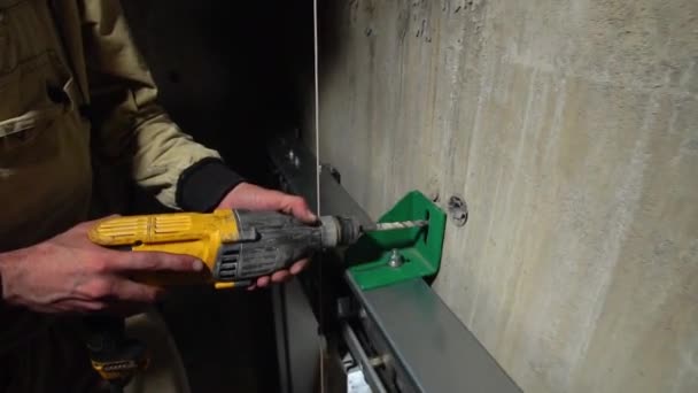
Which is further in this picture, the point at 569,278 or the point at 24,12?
the point at 24,12

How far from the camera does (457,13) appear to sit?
464 mm

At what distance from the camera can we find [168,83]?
3.70 feet

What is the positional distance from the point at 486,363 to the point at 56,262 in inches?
20.0

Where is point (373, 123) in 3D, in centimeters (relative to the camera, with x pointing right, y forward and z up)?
(4, 71, 12)

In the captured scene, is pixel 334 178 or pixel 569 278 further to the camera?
pixel 334 178

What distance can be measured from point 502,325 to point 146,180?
64cm

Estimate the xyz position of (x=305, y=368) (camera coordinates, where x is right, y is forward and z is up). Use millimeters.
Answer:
(-123, 1266, -491)

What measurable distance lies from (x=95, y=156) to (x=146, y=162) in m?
0.12

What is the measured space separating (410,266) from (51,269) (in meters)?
0.45

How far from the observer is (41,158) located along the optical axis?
60 cm

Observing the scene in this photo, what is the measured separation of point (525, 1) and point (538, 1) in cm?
2

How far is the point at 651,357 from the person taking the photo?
319mm

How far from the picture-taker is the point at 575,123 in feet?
1.15

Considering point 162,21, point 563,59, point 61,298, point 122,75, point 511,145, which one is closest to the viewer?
point 563,59

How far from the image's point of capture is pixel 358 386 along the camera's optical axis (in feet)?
2.54

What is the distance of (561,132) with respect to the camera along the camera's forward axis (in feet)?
1.19

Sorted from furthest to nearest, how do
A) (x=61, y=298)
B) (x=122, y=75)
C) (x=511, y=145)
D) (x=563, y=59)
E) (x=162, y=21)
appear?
(x=162, y=21) → (x=122, y=75) → (x=61, y=298) → (x=511, y=145) → (x=563, y=59)

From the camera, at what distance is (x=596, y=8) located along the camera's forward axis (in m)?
0.31

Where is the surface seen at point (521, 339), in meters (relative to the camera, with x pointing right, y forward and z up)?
(0.18, 0.45, -0.15)

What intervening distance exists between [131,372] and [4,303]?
0.72ft

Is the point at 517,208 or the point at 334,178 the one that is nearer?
the point at 517,208

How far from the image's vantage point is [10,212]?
57cm
